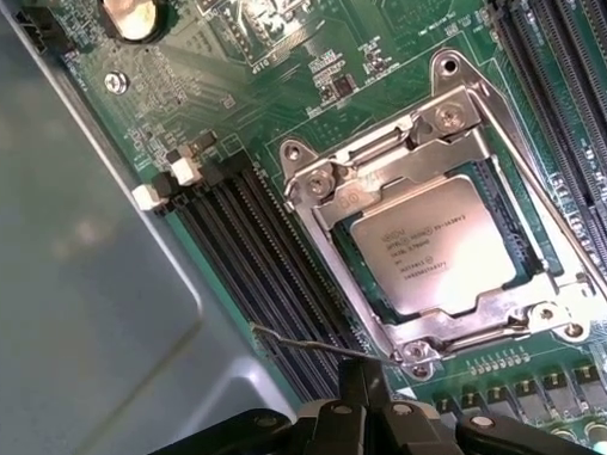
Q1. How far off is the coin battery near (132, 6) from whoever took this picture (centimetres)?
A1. It's about 15.3 centimetres away.

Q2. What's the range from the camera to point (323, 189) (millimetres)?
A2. 153 millimetres, roughly.

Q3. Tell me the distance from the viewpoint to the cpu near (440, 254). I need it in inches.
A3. Maybe 5.8 inches.

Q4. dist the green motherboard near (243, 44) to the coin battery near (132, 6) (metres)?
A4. Looks like 0.038 metres.

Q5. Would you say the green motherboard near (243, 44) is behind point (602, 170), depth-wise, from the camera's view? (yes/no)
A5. Yes

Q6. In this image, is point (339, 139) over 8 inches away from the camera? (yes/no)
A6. No

